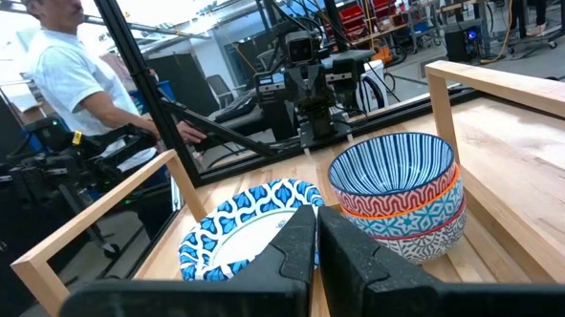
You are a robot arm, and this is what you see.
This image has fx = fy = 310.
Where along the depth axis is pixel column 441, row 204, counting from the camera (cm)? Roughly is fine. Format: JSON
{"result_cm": 27}
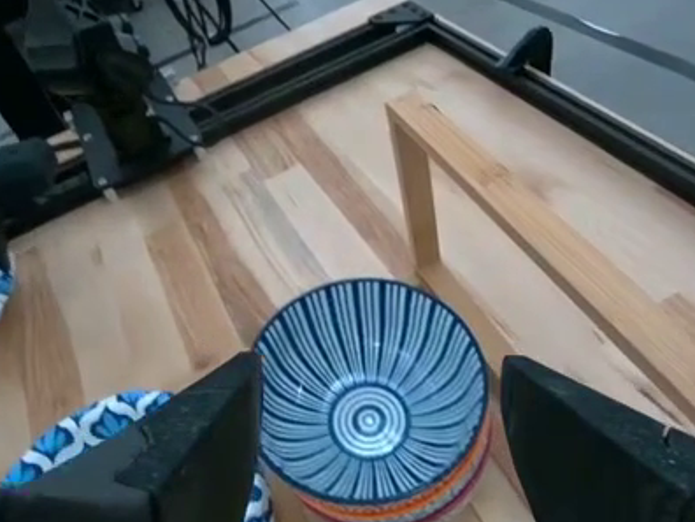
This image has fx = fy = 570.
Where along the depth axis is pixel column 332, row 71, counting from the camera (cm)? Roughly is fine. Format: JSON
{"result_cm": 70}
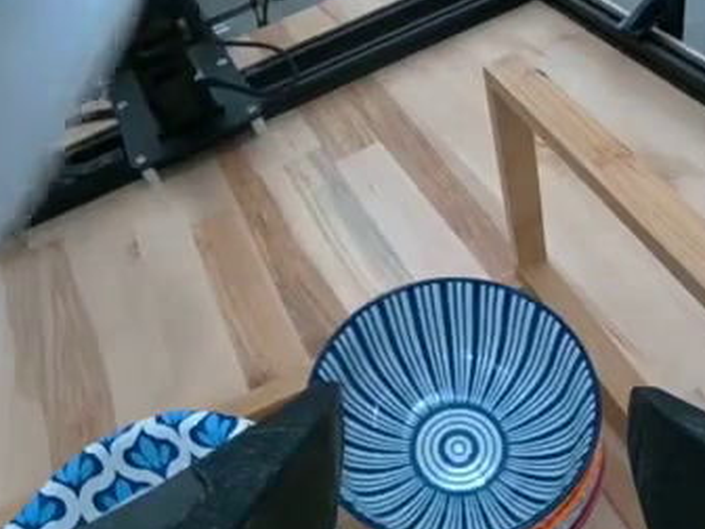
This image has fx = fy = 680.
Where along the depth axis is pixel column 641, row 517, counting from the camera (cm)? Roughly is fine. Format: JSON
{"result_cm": 32}
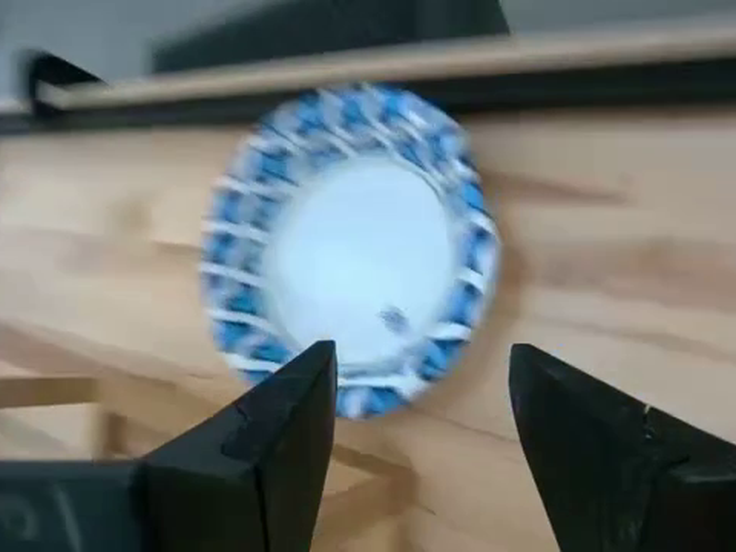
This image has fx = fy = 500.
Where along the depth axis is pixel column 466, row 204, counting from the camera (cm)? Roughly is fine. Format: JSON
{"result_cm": 24}
